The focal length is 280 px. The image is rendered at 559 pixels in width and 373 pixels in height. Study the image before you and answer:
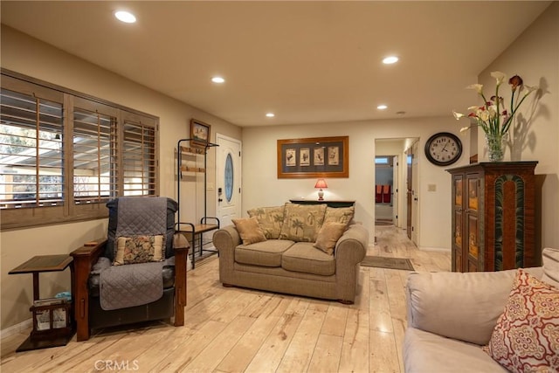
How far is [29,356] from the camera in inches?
75.5

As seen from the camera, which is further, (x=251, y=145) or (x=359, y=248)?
(x=251, y=145)

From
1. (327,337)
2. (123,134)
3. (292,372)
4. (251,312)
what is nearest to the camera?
(292,372)

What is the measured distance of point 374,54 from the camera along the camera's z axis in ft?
8.47

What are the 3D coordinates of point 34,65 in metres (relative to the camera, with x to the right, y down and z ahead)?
(-2.06, -1.02, 2.34)

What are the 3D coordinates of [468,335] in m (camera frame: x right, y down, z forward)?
(0.91, 0.72, 1.34)

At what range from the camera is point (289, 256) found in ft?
9.73

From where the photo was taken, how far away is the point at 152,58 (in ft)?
8.87

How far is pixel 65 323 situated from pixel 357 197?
15.2 ft

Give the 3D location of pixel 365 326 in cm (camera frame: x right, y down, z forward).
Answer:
(73, 119, 237)

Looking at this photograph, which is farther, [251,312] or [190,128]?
[190,128]

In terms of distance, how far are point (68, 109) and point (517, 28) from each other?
12.6ft

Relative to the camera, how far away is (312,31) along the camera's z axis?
2.19 metres

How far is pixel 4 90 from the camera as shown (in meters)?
2.13

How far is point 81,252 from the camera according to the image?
2.14 meters

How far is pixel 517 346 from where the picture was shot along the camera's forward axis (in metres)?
1.13

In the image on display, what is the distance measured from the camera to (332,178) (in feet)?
18.3

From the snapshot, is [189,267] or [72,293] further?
[189,267]

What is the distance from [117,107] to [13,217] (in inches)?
57.9

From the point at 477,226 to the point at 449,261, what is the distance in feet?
8.28

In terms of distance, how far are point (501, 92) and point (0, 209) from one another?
4287 mm

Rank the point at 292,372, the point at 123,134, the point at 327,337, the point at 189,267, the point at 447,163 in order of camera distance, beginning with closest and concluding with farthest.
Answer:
the point at 292,372 → the point at 327,337 → the point at 123,134 → the point at 189,267 → the point at 447,163

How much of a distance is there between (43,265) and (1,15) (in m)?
1.84
